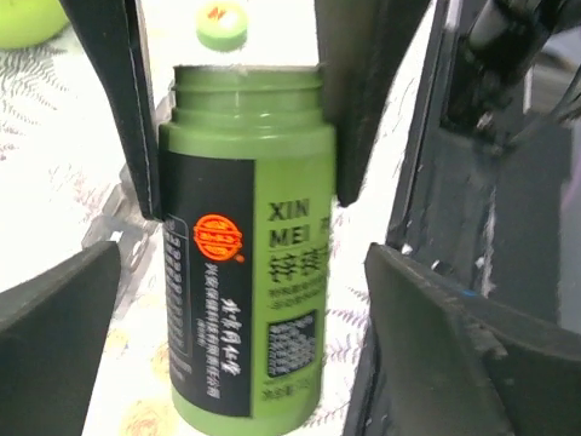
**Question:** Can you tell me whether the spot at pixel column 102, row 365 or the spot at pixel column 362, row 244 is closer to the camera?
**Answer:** the spot at pixel column 102, row 365

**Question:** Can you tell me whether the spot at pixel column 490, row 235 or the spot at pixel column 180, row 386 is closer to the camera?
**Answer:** the spot at pixel column 180, row 386

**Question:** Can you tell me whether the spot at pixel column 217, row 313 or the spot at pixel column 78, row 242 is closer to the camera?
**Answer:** the spot at pixel column 217, row 313

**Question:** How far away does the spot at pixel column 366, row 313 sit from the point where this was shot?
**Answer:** 33.7 centimetres

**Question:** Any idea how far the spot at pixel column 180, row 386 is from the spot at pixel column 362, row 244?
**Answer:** 24.1 centimetres

